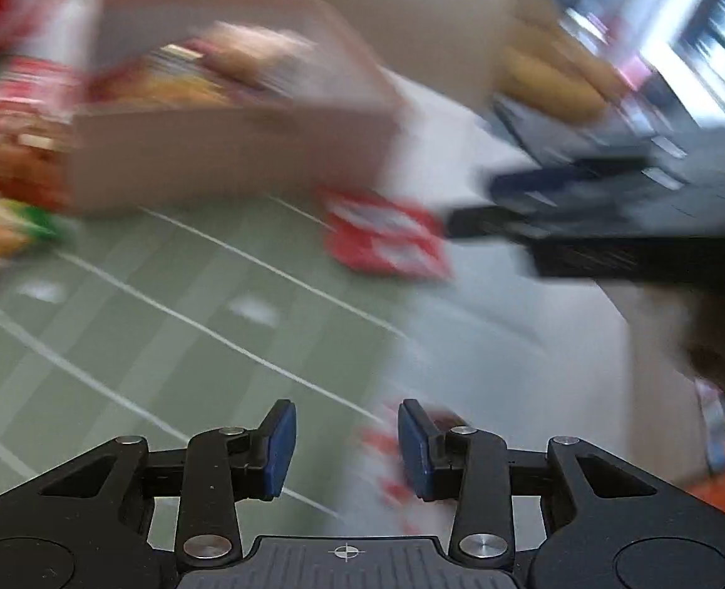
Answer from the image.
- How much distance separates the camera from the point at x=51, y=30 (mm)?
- 329 mm
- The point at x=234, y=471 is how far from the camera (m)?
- 0.091 m
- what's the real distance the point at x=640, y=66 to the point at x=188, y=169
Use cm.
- 404.8 cm
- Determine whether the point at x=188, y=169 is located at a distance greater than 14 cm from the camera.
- yes
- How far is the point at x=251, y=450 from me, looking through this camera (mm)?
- 97 mm
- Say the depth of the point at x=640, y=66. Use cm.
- 298.2 cm
